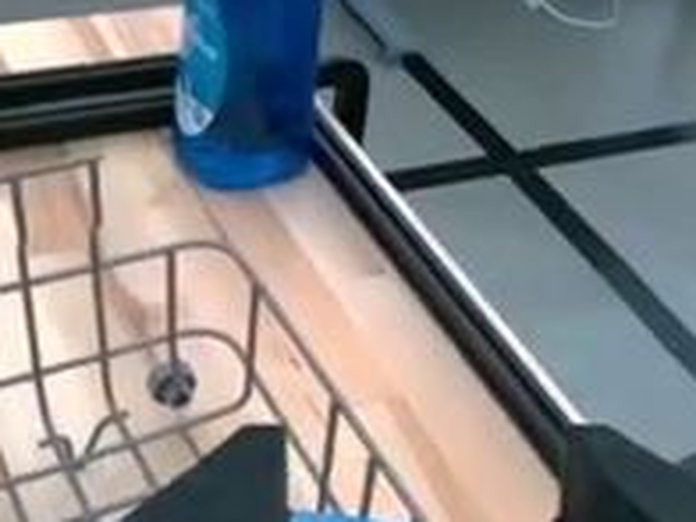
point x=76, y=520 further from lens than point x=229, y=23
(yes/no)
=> No.
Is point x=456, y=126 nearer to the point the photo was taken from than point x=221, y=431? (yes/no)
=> No.
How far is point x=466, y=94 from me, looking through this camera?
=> 2.54 meters.
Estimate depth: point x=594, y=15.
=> 2.92 meters.
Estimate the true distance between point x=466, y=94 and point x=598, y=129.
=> 0.29 meters.
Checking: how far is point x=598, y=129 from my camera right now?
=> 2.49 meters.
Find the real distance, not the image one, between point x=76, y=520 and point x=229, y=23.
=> 0.34 meters.
